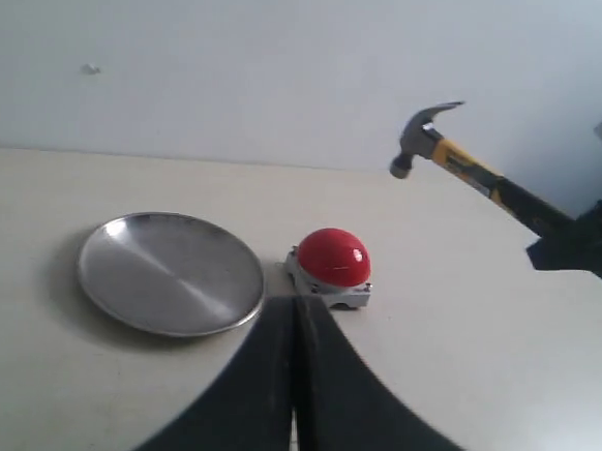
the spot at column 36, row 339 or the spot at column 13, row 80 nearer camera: spot at column 36, row 339
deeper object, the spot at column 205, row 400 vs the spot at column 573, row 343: spot at column 573, row 343
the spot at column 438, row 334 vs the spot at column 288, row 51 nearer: spot at column 438, row 334
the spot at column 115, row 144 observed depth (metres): 0.724
